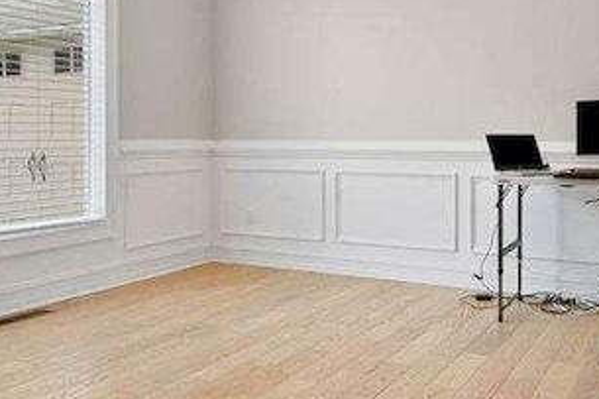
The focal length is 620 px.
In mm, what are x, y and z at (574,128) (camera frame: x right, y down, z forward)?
(1652, -420, 3492)

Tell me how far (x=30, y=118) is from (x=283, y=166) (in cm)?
166

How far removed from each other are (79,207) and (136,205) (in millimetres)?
379

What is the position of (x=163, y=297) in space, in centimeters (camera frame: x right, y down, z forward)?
(-79, 58, 406)

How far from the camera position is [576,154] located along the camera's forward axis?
337 cm

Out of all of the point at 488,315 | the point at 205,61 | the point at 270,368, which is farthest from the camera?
the point at 205,61

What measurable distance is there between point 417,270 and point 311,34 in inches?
73.1

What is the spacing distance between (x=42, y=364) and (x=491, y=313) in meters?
2.19

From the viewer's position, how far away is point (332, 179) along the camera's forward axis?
4.48m

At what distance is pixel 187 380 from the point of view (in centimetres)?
270

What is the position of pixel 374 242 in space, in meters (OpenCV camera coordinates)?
(0.53, 0.29, 4.32)

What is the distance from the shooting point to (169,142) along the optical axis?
470 cm

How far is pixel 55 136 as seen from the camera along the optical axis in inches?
160

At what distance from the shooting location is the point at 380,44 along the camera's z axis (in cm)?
420

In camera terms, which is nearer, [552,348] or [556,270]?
[552,348]

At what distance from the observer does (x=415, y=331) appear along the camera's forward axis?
10.4 ft

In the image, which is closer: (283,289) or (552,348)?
(552,348)

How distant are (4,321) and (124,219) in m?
0.98

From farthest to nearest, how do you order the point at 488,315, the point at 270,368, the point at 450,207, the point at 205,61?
the point at 205,61, the point at 450,207, the point at 488,315, the point at 270,368

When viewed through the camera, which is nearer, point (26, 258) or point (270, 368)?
point (270, 368)

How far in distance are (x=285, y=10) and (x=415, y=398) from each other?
3.15 metres

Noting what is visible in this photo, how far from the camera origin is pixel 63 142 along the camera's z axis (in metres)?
4.11

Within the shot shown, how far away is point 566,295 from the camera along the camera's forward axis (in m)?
3.57
